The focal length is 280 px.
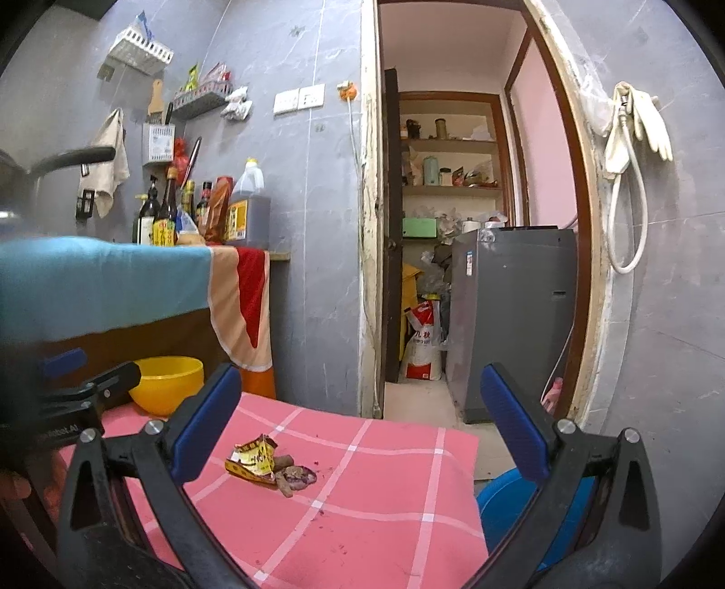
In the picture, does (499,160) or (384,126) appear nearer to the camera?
(384,126)

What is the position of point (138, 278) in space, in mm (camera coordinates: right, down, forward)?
(-308, -13, 301)

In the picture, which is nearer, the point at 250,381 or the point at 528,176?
the point at 250,381

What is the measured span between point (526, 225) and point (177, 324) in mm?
1904

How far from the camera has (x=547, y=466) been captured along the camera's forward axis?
5.3 cm

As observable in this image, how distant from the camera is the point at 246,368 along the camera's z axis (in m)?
0.58

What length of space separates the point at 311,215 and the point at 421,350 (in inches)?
44.60

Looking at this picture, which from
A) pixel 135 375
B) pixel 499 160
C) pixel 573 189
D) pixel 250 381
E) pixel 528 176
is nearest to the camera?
pixel 135 375

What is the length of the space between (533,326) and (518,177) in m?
1.18

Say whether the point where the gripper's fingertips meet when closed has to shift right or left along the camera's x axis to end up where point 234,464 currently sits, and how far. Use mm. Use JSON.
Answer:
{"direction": "left", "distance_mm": 128}

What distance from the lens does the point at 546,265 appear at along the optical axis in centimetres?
94.3

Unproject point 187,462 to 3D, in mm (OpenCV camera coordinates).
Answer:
(-51, 52, 59)

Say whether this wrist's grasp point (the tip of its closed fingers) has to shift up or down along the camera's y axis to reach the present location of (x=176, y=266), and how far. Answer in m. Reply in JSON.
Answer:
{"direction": "up", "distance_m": 0.071}

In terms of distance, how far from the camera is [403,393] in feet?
4.70

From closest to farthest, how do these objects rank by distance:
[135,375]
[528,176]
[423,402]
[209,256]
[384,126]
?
1. [135,375]
2. [209,256]
3. [384,126]
4. [423,402]
5. [528,176]

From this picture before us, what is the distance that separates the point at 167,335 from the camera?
393 millimetres

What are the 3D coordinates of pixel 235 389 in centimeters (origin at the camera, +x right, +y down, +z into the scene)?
(-5.1, 4.2, 10.2)

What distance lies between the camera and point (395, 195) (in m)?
1.50

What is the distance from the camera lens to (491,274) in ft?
3.24

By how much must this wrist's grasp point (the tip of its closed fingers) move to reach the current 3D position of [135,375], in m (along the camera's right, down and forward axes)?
(-0.153, 0.024, 0.009)

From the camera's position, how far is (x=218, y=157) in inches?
31.65

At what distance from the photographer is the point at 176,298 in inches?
15.44

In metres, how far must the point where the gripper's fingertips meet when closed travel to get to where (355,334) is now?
0.63

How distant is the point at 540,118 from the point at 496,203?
0.81m

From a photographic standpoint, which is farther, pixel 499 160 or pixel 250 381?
pixel 499 160

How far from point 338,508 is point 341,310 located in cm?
57.2

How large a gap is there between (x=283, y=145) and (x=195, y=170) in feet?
1.24
